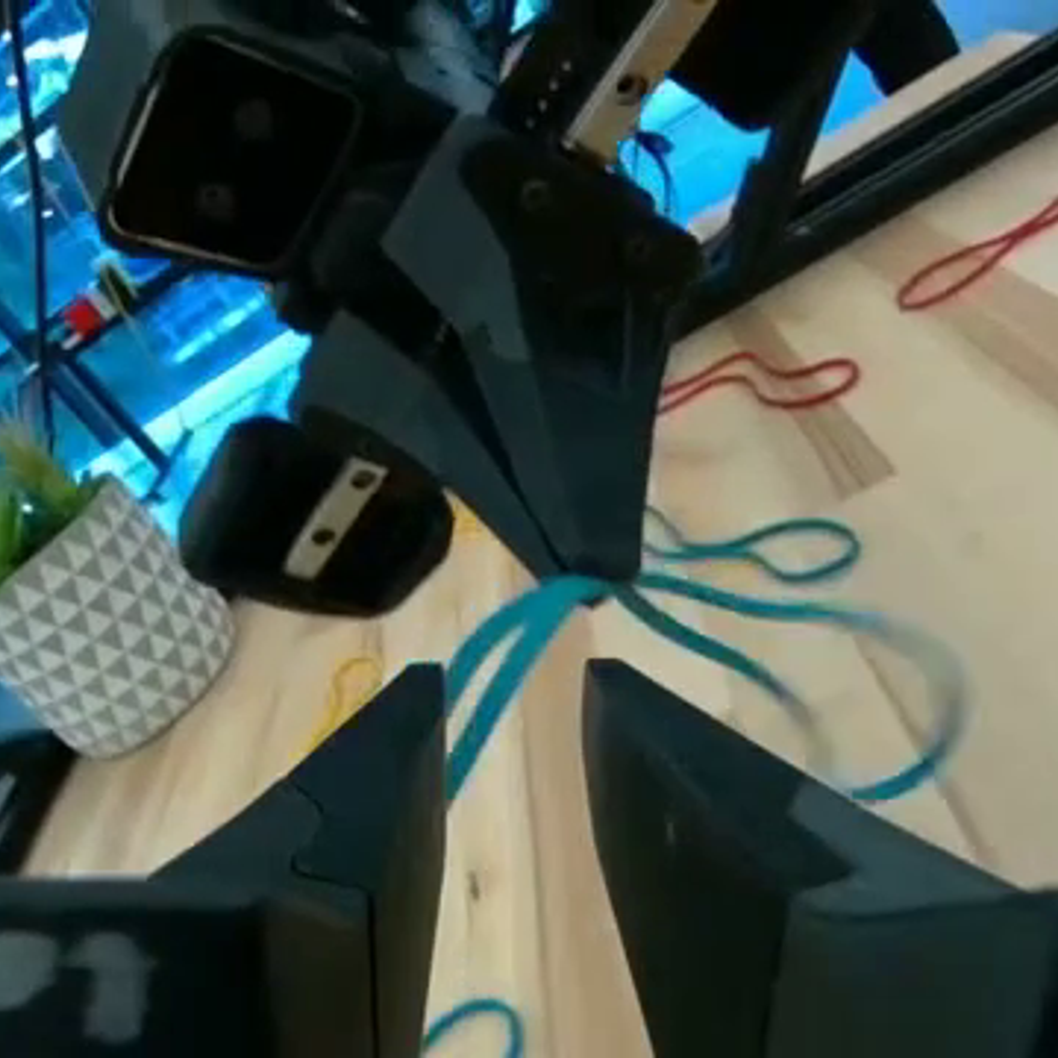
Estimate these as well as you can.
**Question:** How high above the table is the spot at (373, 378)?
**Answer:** It's 7.1 inches up.

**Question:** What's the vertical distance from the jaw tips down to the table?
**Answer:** The drop is 6.4 inches.

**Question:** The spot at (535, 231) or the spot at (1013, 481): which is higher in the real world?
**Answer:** It's the spot at (535, 231).

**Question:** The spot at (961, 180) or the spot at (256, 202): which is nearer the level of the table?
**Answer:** The spot at (961, 180) is lower.

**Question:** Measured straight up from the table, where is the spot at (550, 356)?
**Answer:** It's 6.8 inches up.

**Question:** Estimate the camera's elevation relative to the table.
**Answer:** It's 9.0 inches up.

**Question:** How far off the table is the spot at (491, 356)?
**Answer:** Its height is 7.0 inches.

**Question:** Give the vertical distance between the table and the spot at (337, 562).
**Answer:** It's 5.4 inches up.

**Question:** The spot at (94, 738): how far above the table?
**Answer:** Its height is 0.6 inches.

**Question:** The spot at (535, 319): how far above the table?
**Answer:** It's 7.0 inches up.

